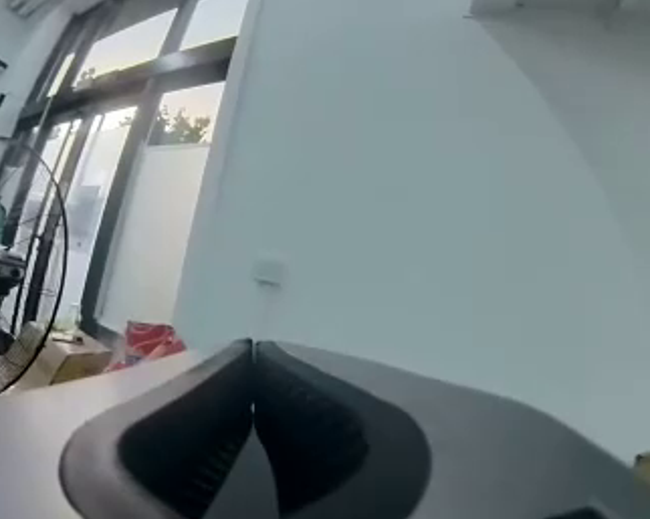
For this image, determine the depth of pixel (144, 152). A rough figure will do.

188 cm.

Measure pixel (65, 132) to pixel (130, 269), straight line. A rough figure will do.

194 cm.

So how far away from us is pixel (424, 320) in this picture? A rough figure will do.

105 cm.

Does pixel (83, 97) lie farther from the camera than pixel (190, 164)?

Yep.

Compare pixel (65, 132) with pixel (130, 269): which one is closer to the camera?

Pixel (130, 269).

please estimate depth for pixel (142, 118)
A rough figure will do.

188 cm.

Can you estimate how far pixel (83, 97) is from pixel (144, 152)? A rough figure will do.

130 cm.

